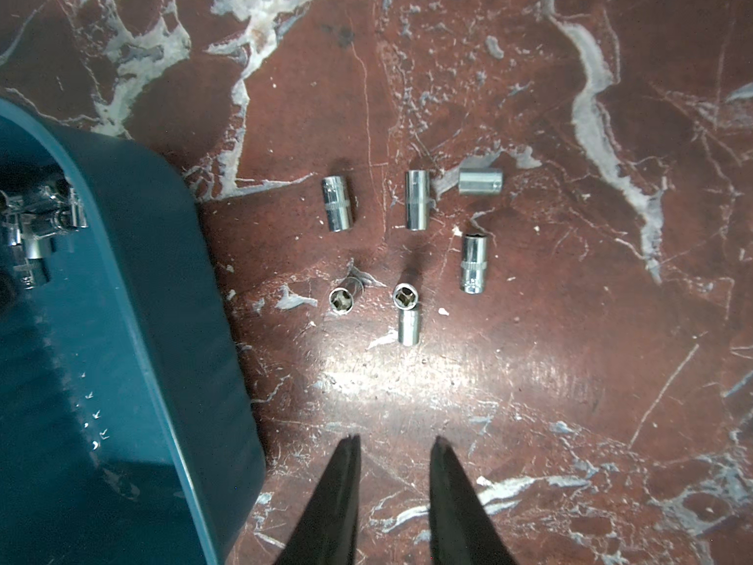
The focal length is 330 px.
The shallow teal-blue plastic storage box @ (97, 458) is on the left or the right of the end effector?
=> left
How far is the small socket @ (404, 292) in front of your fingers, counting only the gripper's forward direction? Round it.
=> around 3 in
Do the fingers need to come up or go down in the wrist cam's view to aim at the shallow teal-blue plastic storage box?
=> down
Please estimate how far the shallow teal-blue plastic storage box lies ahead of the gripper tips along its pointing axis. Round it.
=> around 4 in
